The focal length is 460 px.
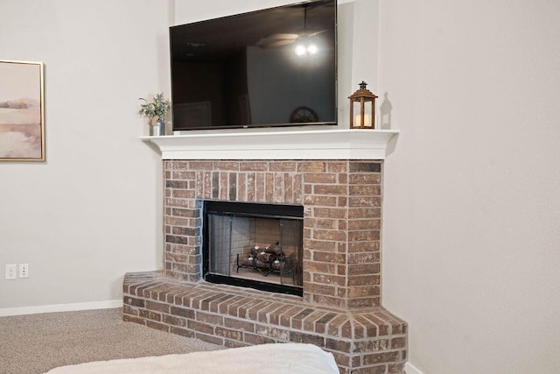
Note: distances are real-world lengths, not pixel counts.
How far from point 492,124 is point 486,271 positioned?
1.90 feet

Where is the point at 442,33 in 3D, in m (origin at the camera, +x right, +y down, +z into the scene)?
(0.76, -0.72, 2.16)

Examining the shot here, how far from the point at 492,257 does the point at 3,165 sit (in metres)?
3.31

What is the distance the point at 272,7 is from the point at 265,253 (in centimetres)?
171

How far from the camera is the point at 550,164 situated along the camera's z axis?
150 centimetres

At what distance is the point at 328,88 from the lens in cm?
281

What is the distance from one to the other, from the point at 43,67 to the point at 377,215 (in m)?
2.64

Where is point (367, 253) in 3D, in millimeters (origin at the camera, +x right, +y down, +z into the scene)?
(532, 402, 2785)

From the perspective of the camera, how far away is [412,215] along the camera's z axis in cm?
246

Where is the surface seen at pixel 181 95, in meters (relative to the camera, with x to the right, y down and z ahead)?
(-0.72, -0.66, 3.36)

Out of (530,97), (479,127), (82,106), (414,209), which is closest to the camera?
(530,97)

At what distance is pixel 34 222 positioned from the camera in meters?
3.47

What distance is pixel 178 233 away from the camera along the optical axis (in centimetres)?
341

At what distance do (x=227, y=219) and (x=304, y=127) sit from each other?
2.94 ft

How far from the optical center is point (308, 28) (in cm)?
284

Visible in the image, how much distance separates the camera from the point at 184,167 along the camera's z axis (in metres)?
3.37

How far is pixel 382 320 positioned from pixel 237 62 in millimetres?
1892

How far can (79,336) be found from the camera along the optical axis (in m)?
2.98

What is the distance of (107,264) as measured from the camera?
11.8 feet

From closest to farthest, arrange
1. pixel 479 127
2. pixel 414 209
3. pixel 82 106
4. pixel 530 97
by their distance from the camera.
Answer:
pixel 530 97 < pixel 479 127 < pixel 414 209 < pixel 82 106

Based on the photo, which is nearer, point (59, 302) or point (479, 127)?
point (479, 127)

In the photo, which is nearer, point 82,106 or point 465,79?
point 465,79
